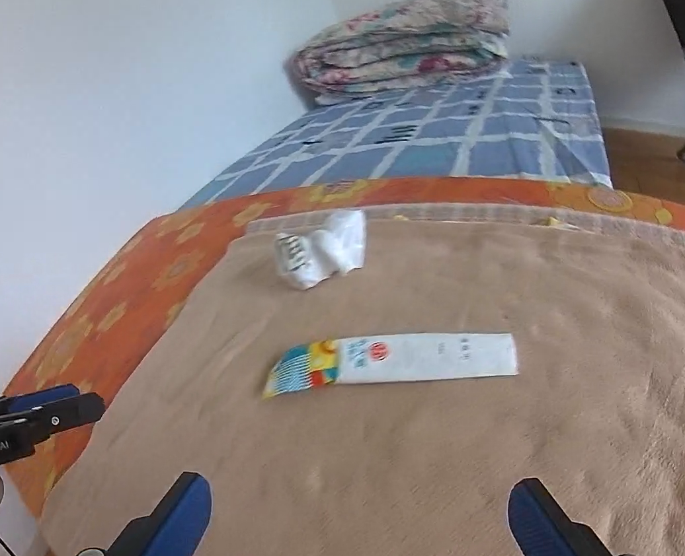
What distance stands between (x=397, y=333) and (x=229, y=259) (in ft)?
0.978

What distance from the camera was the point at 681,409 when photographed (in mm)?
194

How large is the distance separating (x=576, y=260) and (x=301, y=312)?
0.266 metres

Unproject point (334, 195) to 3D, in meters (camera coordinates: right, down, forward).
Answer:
(-0.012, -0.129, 0.628)

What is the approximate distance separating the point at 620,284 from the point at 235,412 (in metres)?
0.349

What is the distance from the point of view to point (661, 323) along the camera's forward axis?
24.9cm

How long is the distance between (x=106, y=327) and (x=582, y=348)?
65.5 centimetres

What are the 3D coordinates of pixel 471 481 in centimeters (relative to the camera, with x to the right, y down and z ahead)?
(7.9, 12.0, 21.5)

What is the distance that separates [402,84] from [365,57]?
0.158m

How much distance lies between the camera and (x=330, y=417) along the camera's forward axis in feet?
0.941

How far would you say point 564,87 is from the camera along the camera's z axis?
3.090 ft

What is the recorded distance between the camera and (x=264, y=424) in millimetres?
301

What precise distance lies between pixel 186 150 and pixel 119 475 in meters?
0.957

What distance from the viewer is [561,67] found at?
1185mm

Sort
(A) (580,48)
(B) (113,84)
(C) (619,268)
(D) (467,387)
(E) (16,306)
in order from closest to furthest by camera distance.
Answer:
1. (D) (467,387)
2. (C) (619,268)
3. (E) (16,306)
4. (B) (113,84)
5. (A) (580,48)

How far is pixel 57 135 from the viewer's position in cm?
73.8

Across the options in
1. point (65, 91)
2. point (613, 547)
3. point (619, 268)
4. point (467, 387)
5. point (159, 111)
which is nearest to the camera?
point (613, 547)

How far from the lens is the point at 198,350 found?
40.9 centimetres

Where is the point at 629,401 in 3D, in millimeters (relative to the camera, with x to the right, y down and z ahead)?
(194, 73, 215)

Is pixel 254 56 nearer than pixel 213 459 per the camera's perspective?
No

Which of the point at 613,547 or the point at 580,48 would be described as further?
the point at 580,48

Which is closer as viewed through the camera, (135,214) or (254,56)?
(135,214)

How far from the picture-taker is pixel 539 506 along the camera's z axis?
8.0 centimetres
